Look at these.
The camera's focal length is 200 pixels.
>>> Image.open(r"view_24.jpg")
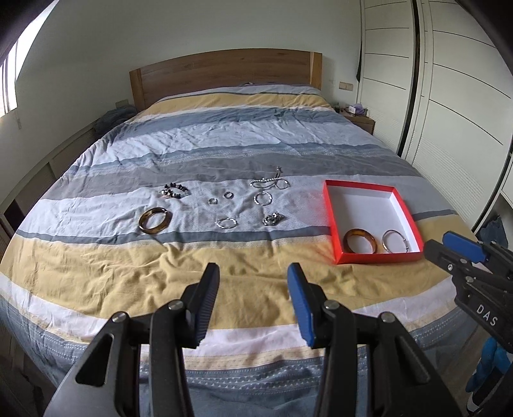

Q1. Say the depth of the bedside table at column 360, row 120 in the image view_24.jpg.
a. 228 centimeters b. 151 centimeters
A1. b. 151 centimeters

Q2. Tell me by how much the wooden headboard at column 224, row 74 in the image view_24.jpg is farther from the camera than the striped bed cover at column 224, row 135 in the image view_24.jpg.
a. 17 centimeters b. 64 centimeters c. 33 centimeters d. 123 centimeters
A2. b. 64 centimeters

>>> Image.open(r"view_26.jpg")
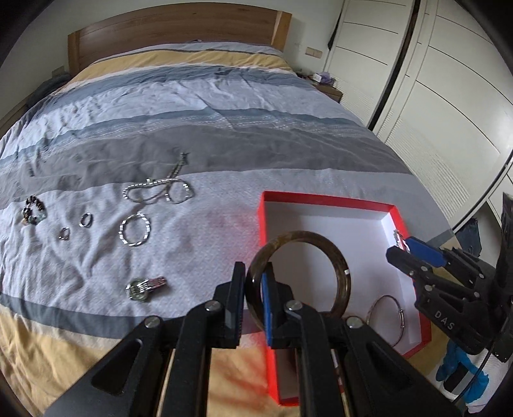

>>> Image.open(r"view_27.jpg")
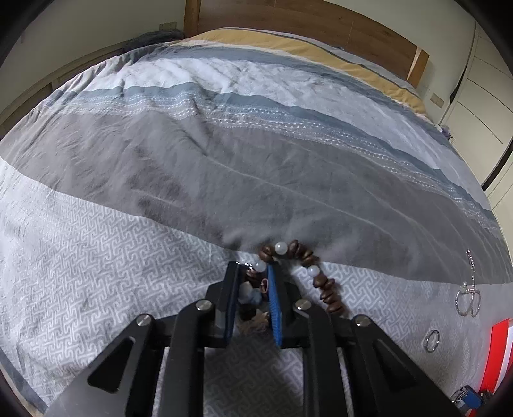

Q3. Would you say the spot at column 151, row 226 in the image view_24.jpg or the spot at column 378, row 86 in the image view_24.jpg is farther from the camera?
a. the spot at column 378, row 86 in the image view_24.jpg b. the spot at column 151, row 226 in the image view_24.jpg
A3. a. the spot at column 378, row 86 in the image view_24.jpg

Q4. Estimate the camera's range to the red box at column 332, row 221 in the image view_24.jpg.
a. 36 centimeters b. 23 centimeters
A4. a. 36 centimeters

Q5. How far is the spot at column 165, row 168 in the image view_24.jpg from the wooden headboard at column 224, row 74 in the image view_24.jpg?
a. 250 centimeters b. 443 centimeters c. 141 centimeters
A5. c. 141 centimeters

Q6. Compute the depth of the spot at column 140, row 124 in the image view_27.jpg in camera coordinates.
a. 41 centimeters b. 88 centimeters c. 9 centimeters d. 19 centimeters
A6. d. 19 centimeters

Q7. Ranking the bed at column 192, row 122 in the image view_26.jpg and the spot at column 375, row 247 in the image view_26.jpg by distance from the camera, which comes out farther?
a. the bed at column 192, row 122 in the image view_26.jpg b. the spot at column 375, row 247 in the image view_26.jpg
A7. a. the bed at column 192, row 122 in the image view_26.jpg

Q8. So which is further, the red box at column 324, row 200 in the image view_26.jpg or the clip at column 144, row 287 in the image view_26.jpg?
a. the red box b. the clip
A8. a. the red box

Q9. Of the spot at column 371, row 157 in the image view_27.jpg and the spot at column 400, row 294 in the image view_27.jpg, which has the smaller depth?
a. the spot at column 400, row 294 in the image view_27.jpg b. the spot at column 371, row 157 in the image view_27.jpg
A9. a. the spot at column 400, row 294 in the image view_27.jpg

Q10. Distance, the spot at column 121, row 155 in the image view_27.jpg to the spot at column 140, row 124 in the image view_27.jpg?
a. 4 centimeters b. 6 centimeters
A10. b. 6 centimeters

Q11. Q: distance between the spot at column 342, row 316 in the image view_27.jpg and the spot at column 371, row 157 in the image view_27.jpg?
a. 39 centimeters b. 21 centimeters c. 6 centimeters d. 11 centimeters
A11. b. 21 centimeters

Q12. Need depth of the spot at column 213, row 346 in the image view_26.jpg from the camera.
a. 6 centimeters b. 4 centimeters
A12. a. 6 centimeters

